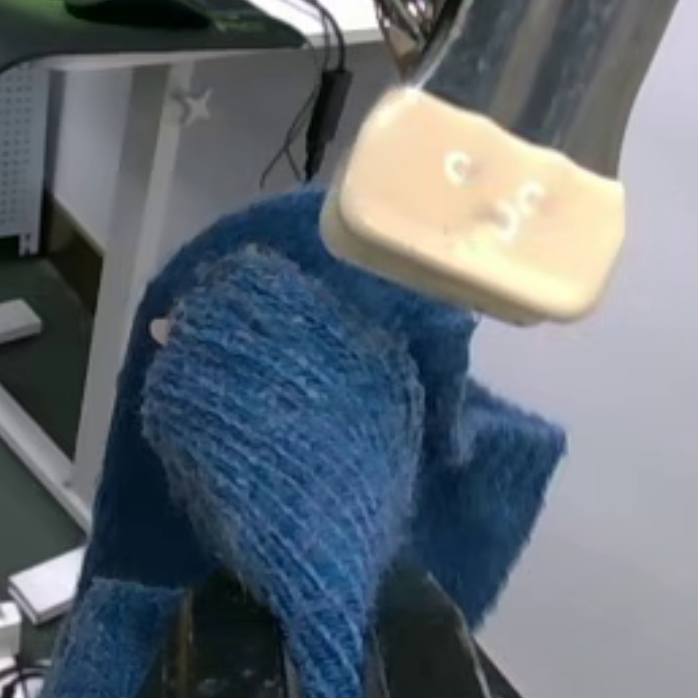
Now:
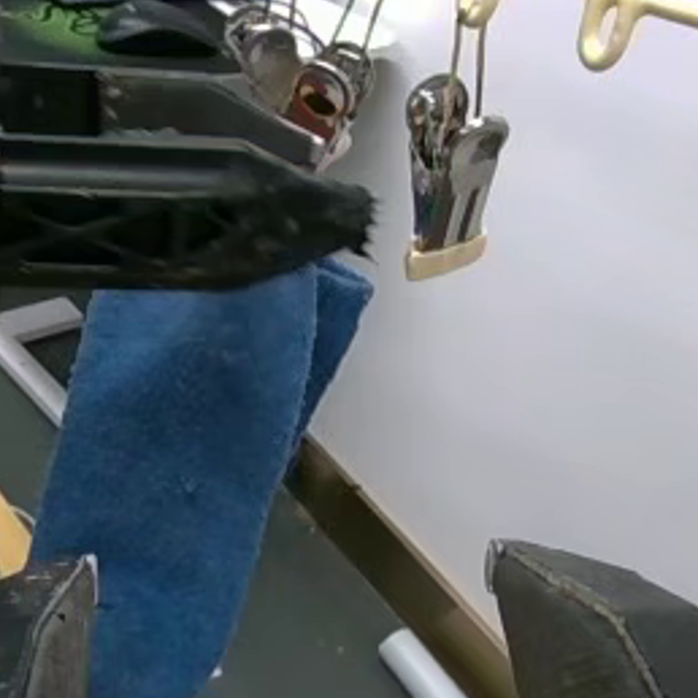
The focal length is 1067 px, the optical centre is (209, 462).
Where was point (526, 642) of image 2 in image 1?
on the gripper
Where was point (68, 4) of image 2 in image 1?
out of view
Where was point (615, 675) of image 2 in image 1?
on the gripper
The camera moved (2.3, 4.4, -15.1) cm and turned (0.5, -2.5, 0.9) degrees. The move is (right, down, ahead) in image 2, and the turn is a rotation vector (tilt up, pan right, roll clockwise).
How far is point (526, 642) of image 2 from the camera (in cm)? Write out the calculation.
In image 1: it moves with the camera, so can't triangulate
Depth by eye ≈ 9.7 cm
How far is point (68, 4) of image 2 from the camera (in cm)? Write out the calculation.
In image 1: out of view, so can't triangulate
Depth by eye ≈ 95.1 cm
